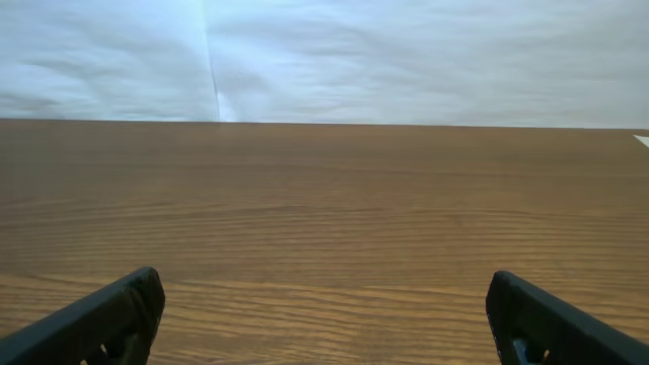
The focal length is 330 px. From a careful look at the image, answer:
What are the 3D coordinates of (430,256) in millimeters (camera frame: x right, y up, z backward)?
(113, -73, -349)

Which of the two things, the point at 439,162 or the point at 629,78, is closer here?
the point at 439,162

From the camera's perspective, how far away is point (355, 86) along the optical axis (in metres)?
0.610

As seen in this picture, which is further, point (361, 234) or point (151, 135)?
point (151, 135)

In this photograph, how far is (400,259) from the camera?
13.56 inches

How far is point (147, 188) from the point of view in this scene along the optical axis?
0.461m

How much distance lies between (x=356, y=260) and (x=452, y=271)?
0.096 meters

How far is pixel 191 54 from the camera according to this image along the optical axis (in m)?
0.589

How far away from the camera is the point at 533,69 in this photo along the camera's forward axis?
1.892 ft

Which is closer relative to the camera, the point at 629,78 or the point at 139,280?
the point at 139,280

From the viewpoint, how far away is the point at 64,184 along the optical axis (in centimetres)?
46.7

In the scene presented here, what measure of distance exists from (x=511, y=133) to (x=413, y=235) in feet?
1.231

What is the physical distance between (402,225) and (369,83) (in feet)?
1.043

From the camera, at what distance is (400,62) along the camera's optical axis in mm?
582

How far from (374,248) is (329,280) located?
6.6 cm

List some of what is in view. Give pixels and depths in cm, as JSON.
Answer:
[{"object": "pale wall", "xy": [406, 51], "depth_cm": 57.1}]

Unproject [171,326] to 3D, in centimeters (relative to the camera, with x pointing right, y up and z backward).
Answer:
(-12.6, -11.8, -27.6)

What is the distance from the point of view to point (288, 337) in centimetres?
27.0
